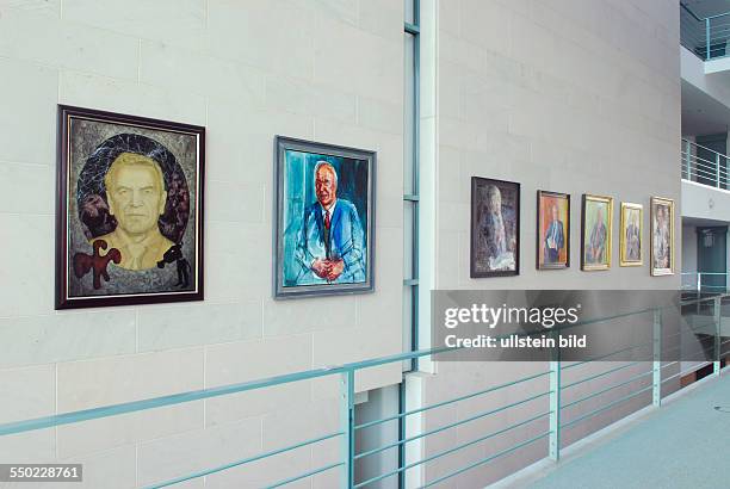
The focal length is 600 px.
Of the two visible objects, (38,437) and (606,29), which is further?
(606,29)

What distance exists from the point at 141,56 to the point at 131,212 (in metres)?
0.89

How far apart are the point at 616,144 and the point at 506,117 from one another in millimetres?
2654

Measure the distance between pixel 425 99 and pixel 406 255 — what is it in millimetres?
1400

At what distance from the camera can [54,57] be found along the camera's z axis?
3.10m

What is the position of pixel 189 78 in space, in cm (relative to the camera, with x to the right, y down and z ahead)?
(-106, -101, 363)

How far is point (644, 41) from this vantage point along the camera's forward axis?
8789mm

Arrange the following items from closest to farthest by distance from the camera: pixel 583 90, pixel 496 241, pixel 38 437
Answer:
pixel 38 437 → pixel 496 241 → pixel 583 90

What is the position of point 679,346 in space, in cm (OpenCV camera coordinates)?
(514, 167, 984)

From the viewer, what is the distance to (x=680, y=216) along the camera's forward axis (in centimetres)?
990

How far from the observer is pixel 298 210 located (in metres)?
4.23

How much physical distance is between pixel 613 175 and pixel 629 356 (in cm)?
256

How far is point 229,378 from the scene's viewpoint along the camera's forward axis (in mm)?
3859

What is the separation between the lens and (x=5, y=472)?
2.98 metres

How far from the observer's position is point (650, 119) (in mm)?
8891

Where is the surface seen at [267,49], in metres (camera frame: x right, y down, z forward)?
(-0.66, -1.31, 4.05)

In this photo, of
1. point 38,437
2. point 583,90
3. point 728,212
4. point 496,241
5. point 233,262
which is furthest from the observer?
point 728,212

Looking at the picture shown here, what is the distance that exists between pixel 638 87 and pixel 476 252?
4.62 meters

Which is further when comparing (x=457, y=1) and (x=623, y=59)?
(x=623, y=59)

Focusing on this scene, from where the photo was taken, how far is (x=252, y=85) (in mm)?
3961

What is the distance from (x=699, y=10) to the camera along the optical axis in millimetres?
15570

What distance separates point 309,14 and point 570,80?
396cm

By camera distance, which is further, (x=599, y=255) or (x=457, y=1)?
(x=599, y=255)
